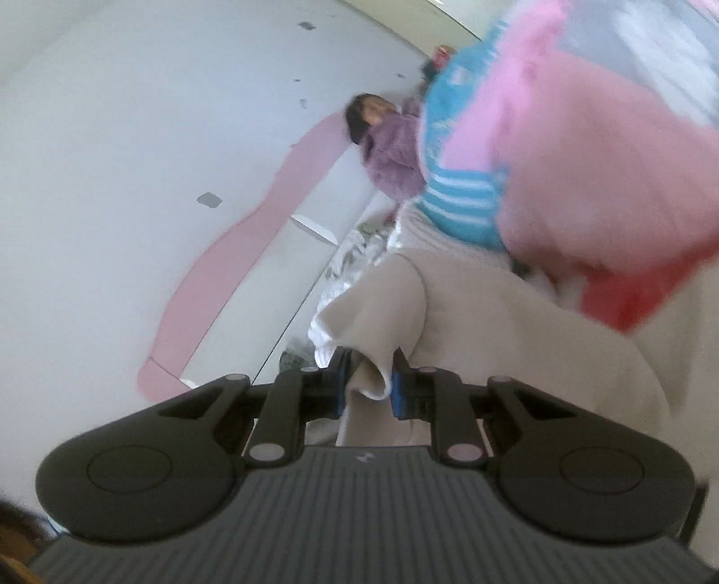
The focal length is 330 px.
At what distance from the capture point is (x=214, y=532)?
0.036 m

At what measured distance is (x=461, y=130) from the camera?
40.3cm

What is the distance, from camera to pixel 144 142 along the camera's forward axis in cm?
93.4

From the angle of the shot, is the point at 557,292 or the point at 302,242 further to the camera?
the point at 302,242

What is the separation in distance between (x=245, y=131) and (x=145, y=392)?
0.987 metres

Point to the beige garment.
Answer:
[382, 314]

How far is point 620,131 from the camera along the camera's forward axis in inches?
9.08

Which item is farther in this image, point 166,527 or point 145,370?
point 145,370

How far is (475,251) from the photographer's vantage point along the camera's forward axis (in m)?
0.435

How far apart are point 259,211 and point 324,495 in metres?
1.122

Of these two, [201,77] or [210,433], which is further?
[201,77]

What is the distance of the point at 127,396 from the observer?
0.753 meters

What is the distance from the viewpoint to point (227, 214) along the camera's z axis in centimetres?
102.6

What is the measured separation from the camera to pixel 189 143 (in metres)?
1.020

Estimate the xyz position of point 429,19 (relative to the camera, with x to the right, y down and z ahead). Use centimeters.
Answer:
(37.1, -152.9, 147.4)

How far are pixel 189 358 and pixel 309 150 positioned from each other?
2.854 feet

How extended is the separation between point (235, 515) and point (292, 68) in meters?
1.713

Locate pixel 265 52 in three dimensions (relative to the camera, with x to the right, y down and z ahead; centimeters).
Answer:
(-48.3, -111.4, 128.9)
